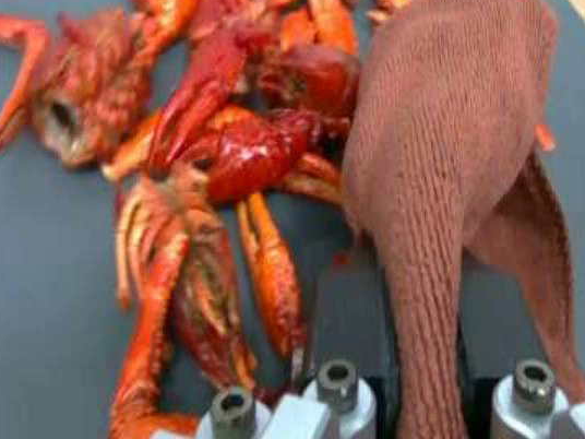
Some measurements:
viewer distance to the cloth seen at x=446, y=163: 12.2 cm
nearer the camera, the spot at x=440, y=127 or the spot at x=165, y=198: the spot at x=440, y=127
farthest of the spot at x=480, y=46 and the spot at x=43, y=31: the spot at x=43, y=31
